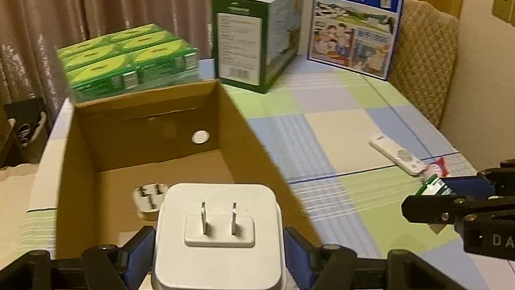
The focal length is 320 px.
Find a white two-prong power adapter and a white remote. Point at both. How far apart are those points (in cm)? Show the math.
White two-prong power adapter: pixel (220, 248), depth ≈ 12.8 cm
White remote: pixel (379, 141), depth ≈ 51.8 cm
Gap in the image plane ≈ 29.5 cm
Depth gap = 51.8 - 12.8 = 39.0 cm
Total distance = √(gap in the image plane² + depth gap²) = √(29.5² + 39.0²) = 48.9 cm
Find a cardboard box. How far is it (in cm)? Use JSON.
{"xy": [257, 15], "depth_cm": 55.5}
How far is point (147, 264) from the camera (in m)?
0.119
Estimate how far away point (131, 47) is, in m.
0.630
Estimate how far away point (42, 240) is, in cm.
37.7
